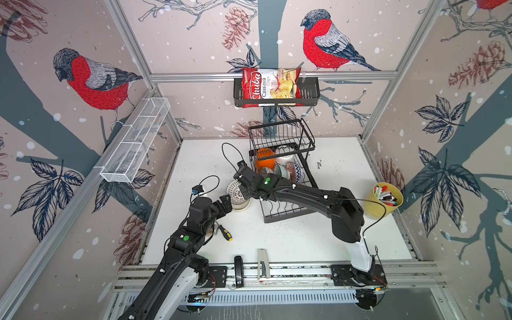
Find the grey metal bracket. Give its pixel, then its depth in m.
(262, 255), 0.778 m
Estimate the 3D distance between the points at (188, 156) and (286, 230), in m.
0.695
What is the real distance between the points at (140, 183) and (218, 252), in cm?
47.7
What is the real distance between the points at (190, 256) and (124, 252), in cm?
45.6
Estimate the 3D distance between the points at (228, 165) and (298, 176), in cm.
43.1
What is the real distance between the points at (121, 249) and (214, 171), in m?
0.512
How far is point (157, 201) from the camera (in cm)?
101.7
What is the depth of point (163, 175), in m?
1.118
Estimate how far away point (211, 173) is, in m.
1.066
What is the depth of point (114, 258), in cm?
73.9
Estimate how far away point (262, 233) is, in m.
0.862
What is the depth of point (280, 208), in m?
0.913
